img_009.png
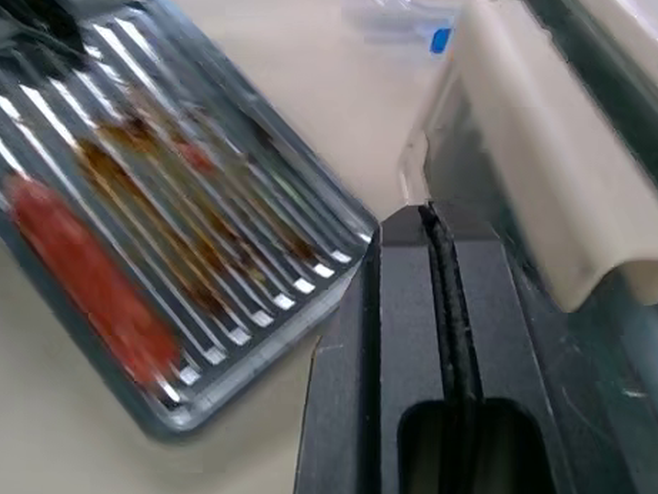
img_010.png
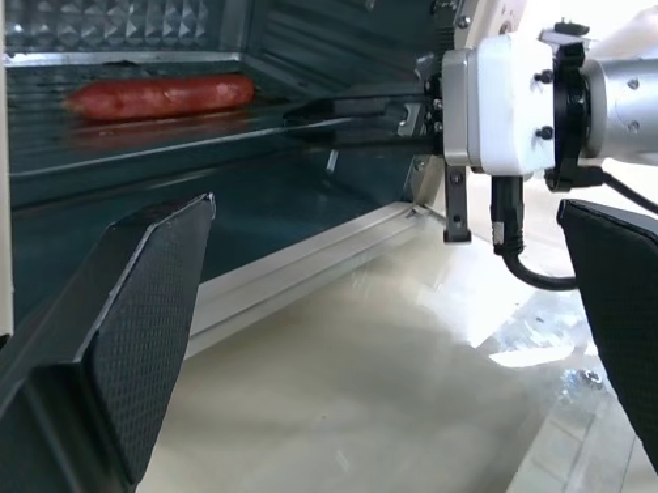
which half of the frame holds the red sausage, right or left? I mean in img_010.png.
Left
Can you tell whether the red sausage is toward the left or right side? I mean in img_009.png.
Left
